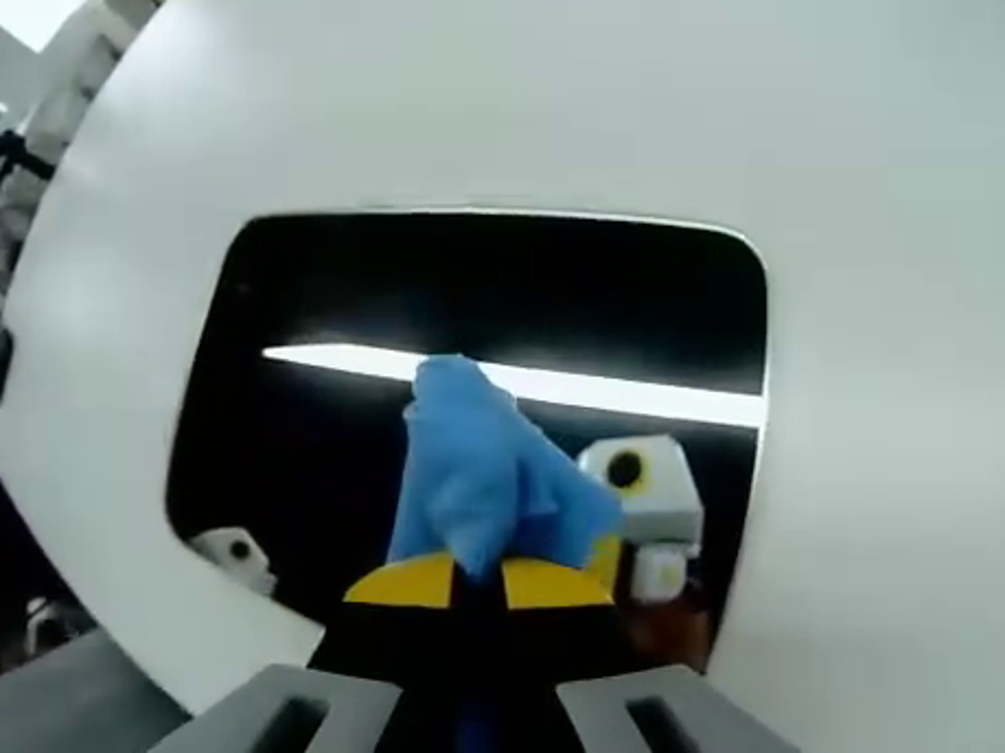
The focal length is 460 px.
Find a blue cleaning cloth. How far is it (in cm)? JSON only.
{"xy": [489, 493], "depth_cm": 10.3}
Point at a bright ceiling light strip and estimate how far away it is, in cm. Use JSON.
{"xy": [533, 384], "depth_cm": 13.8}
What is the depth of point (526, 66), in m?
0.179
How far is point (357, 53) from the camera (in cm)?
22.6
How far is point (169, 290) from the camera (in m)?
0.227
